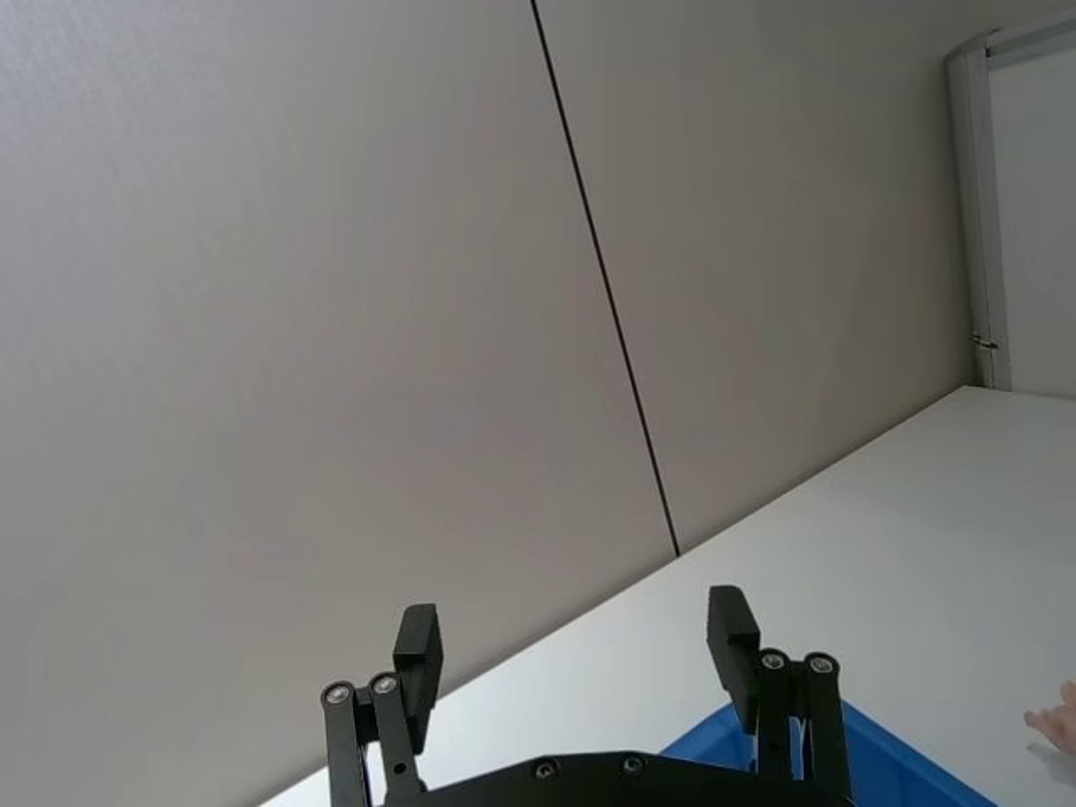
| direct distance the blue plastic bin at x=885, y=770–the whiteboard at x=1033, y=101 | 59.6 centimetres. |
